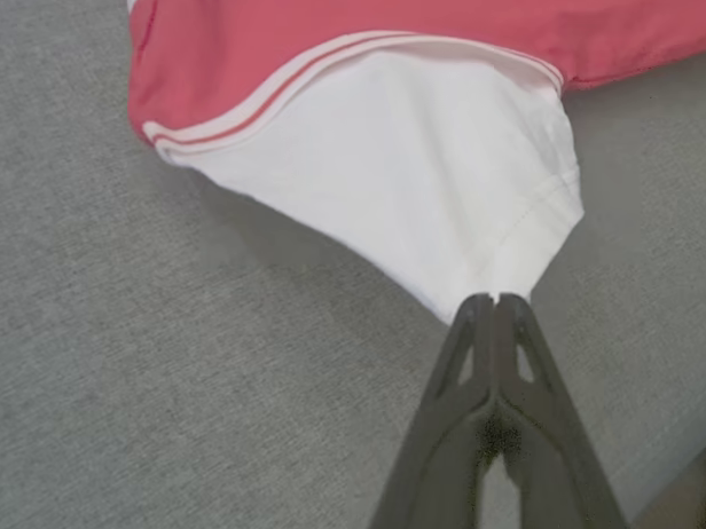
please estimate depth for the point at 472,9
24.2 centimeters
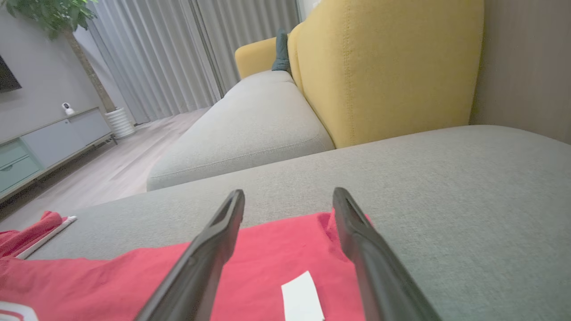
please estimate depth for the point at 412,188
25.7 centimeters
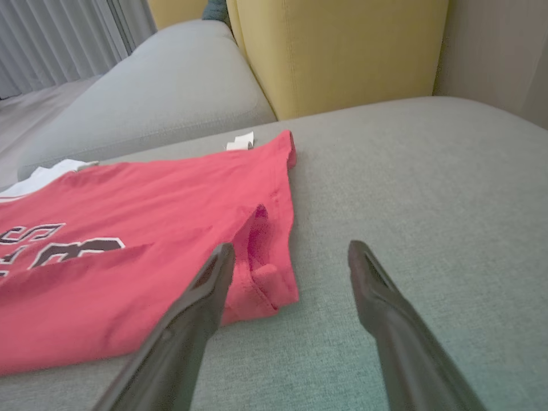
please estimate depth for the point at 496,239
18.8 centimeters
